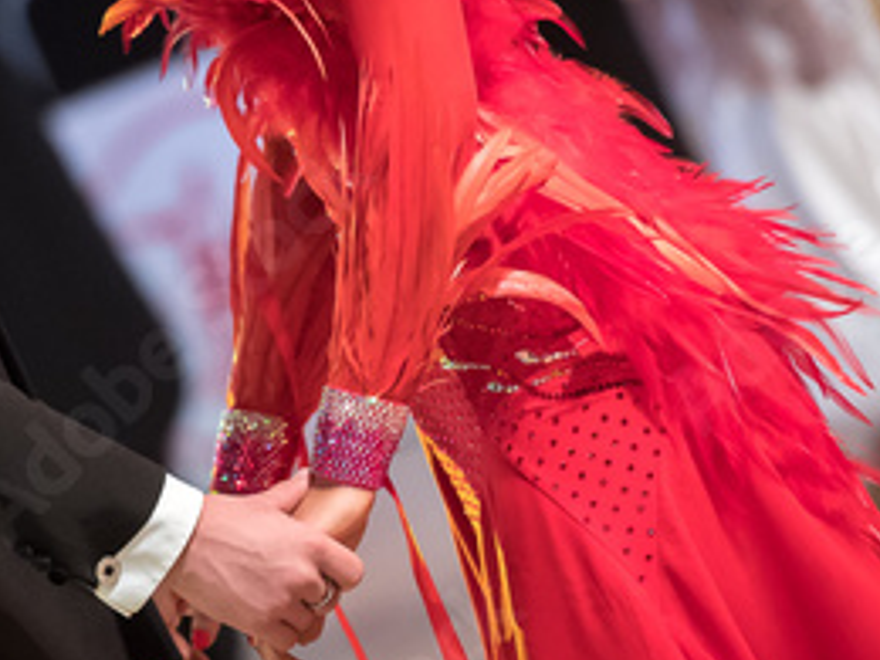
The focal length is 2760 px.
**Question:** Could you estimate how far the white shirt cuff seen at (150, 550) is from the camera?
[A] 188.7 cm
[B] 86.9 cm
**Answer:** A

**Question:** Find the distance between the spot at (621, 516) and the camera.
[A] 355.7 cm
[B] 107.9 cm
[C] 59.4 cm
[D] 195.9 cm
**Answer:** D

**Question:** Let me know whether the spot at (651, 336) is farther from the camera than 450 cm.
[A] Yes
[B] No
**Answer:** B

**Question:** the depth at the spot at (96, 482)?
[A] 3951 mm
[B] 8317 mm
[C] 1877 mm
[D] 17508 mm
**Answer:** C

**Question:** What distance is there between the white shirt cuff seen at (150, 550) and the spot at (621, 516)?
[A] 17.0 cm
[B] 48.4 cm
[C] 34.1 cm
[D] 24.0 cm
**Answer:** C

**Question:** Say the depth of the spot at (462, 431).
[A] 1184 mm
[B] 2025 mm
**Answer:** B

